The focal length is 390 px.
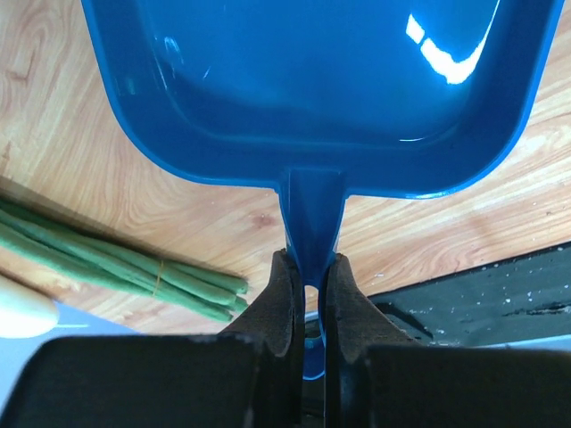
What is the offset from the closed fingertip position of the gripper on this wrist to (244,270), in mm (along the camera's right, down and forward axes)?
(-43, 26, 160)

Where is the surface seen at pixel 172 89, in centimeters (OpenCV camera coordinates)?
(-3.6, -4.0, 12.6)

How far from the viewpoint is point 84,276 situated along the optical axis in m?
0.279

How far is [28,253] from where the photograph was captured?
262mm

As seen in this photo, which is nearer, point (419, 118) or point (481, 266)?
point (419, 118)

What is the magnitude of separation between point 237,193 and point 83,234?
15.3cm

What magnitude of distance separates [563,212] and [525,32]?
0.129m

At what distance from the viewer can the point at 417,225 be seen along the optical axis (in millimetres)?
219

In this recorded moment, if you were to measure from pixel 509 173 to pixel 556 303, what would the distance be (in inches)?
5.44

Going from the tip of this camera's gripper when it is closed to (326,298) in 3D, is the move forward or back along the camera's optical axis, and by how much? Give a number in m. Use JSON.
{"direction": "back", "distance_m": 0.049}

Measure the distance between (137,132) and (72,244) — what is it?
198mm

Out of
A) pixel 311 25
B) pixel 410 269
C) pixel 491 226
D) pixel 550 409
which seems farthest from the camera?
pixel 410 269

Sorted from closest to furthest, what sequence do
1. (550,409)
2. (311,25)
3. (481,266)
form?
(550,409)
(311,25)
(481,266)

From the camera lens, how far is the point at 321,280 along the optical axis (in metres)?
0.114

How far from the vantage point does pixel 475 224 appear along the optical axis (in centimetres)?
20.7

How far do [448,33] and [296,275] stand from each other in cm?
8.6

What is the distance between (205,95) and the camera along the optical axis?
0.412 feet

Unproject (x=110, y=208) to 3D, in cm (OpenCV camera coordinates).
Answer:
(-11.7, -0.4, 27.1)

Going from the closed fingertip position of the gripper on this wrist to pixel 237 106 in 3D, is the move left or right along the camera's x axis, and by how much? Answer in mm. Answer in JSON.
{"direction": "left", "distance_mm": 27}

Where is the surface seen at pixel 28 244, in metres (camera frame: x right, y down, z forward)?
(-0.165, 0.020, 0.262)

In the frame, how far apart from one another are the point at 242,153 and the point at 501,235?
6.47 inches

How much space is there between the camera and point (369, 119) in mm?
124

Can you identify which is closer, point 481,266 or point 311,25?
point 311,25

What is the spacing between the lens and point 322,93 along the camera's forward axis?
0.400ft

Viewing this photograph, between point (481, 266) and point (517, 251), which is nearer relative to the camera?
point (517, 251)

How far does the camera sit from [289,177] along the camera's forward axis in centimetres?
11.7

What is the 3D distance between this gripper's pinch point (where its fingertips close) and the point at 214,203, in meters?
0.111
